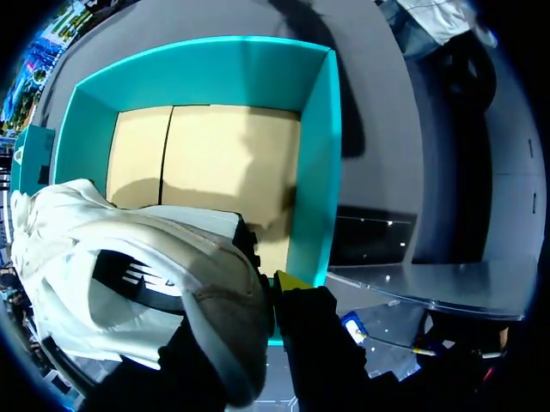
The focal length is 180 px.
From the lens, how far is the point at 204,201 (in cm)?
26.4

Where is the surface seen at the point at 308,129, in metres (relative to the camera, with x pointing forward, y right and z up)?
(0.213, 0.050, 0.096)

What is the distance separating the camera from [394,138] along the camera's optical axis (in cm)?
27.2

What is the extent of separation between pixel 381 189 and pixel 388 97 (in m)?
0.20

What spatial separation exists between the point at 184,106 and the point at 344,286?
0.42m

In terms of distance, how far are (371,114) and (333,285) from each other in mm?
321

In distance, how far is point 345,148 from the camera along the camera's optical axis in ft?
0.89

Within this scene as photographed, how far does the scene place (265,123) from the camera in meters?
0.26

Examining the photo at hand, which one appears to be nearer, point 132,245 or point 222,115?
point 132,245

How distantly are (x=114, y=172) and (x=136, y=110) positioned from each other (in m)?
0.13

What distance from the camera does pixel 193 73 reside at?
0.17 m

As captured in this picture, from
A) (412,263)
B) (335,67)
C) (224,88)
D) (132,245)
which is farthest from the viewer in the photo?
(412,263)

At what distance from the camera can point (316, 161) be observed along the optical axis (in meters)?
0.17

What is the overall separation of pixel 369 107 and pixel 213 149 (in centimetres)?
28.8

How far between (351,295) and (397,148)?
297 millimetres

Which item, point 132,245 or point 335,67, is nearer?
point 132,245

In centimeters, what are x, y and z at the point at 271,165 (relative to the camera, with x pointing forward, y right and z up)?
(26.4, 0.4, 5.8)

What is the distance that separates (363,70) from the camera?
0.850 ft

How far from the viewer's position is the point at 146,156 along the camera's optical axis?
0.25 metres

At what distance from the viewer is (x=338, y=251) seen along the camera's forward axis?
28.3 centimetres

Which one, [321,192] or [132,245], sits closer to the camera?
[132,245]

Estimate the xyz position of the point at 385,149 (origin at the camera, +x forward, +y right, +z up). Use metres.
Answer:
(0.273, 0.215, 0.101)

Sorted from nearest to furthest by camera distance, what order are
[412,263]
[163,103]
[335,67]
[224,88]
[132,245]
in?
[132,245]
[335,67]
[224,88]
[163,103]
[412,263]
